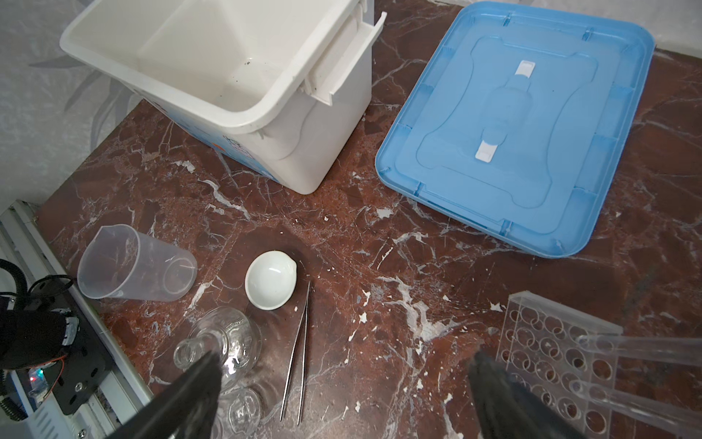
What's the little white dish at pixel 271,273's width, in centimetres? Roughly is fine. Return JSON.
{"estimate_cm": 6}
